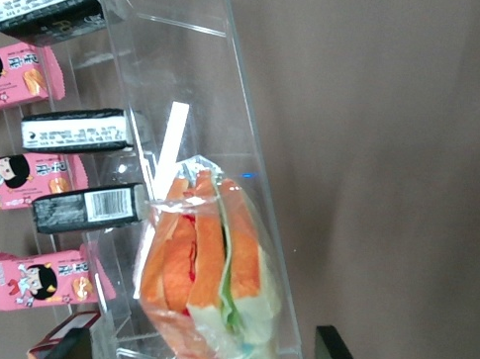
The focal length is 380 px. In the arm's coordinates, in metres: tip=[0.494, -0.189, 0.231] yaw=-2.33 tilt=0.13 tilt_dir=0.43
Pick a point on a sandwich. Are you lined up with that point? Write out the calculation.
Sandwich: at (206, 292)
Spot straight below the gripper: (207, 330)
Offset right in the image ~ 0.002 m
Offset up in the image ~ 0.020 m
Image right, in the arm's axes = (cos(yaw), sin(yaw)) = (cos(-2.33), sin(-2.33)) = (-0.688, -0.725)
Image up, in the arm's axes = (-sin(yaw), cos(yaw)) = (0.725, -0.688)
Move = offset right * image right + offset up * image up = 0.002 * (-0.688, -0.725) + 0.020 * (0.725, -0.688) = (0.013, -0.015) m
New position = tip + move = (0.494, -0.189) + (0.013, -0.015) = (0.507, -0.204) m
Distance to move = sqrt(0.013**2 + (-0.015)**2) = 0.01985 m
Lined up (within 0.02 m)? 0.01985 < 0.02, so yes
